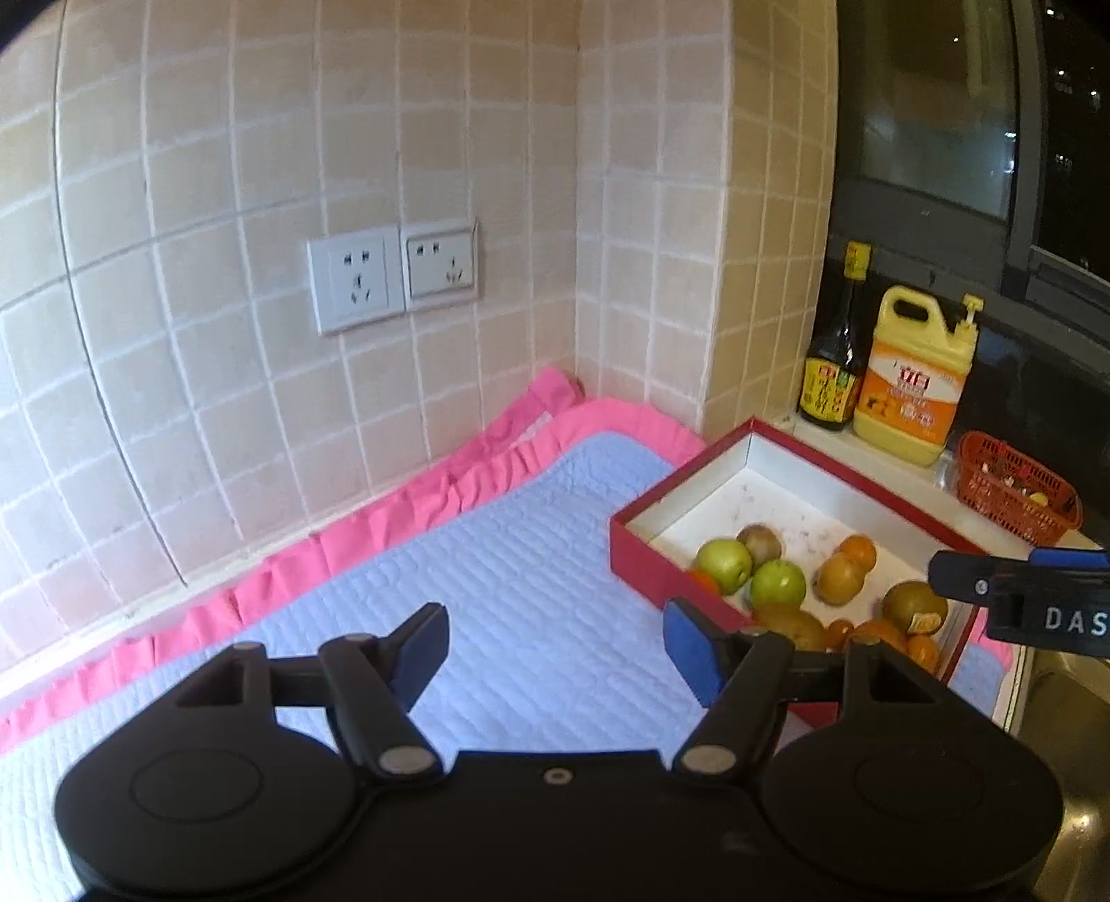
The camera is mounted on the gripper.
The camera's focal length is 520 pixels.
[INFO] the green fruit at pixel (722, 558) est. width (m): 0.049
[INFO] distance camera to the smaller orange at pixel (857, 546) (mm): 421
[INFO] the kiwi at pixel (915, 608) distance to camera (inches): 13.6
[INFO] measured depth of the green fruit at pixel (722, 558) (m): 0.417
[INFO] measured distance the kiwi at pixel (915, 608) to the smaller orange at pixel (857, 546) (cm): 9.0
